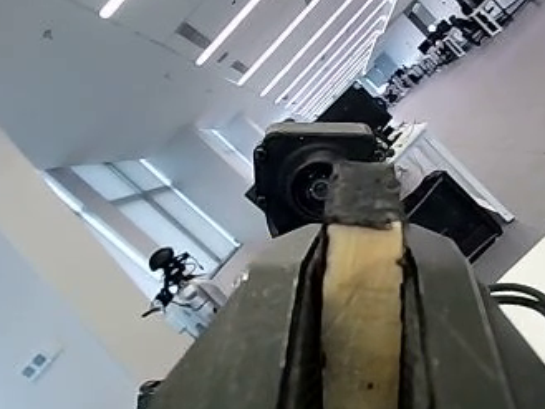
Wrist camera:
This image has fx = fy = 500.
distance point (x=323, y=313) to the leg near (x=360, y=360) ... 0.4 inches
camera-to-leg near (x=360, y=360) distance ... 3.0 inches
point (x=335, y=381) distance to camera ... 3.0 inches
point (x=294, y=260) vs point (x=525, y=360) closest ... point (x=525, y=360)
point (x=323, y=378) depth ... 3.0 inches
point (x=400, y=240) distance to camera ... 3.0 inches
